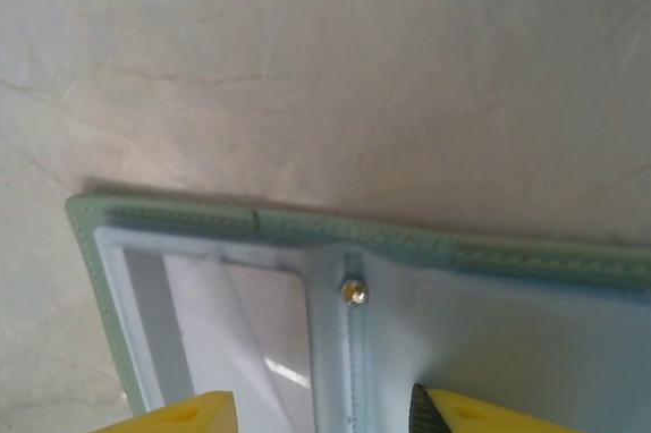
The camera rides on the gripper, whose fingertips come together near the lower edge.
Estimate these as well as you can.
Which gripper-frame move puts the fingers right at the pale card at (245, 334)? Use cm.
1.9 to the left, then 0.7 up, then 1.7 forward
